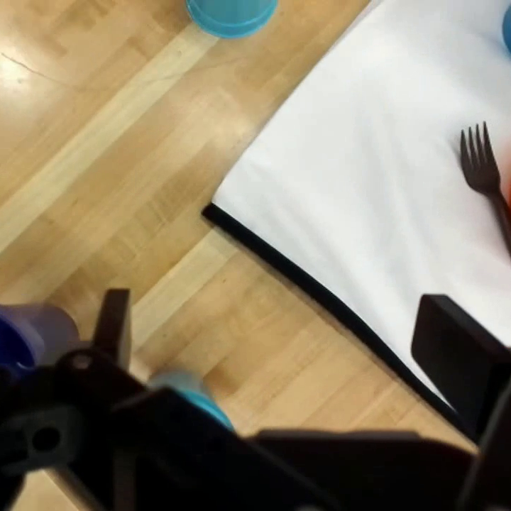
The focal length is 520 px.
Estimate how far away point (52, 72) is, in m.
0.421
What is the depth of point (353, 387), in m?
0.411
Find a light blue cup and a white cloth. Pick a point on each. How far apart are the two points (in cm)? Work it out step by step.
Light blue cup: pixel (219, 22), depth ≈ 40.2 cm
White cloth: pixel (345, 189), depth ≈ 41.0 cm
Difference across the image ≈ 16.3 cm
Depth difference = 41.0 - 40.2 = 0.8 cm
Distance = √(difference across the image² + depth difference²) = √(16.3² + 0.8²) = 16.3 cm
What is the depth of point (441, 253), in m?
0.407
